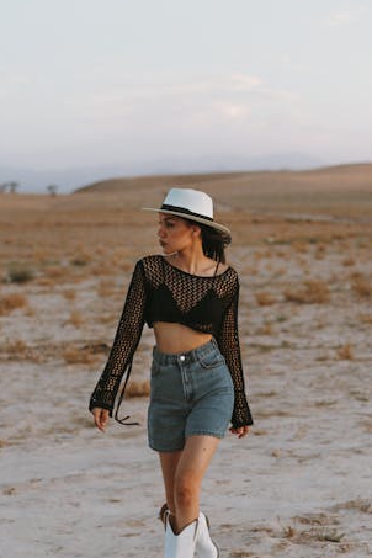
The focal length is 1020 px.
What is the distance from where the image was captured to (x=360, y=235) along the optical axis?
44303 mm

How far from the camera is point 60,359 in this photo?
13.8 m

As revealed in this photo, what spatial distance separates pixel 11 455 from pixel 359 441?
2.95 m

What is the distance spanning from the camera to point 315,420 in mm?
9568

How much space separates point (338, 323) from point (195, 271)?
39.7 ft

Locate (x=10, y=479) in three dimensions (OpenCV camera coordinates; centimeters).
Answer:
(-135, 154, 779)

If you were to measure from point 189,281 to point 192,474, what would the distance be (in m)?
0.85

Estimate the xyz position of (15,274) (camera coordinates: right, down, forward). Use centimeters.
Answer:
(-417, -12, 2488)

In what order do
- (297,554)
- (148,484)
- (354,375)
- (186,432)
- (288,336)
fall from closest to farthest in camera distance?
(186,432), (297,554), (148,484), (354,375), (288,336)

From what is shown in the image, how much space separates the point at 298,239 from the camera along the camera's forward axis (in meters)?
42.0

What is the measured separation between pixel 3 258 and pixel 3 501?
92.9 ft

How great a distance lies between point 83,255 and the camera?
33.7m

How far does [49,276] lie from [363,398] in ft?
54.5

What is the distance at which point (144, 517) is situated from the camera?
258 inches

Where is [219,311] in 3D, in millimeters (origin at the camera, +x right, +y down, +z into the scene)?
(151, 143, 4529)

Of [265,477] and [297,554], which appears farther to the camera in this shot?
[265,477]

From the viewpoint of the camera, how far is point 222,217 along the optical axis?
75547 millimetres

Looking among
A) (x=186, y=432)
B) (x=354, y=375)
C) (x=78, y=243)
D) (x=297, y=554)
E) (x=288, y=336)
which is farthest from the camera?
(x=78, y=243)

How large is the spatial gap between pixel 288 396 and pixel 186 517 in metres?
6.53

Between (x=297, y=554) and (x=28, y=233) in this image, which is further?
(x=28, y=233)

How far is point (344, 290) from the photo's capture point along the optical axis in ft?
69.4

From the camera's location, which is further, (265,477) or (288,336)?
(288,336)

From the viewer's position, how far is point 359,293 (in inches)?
791
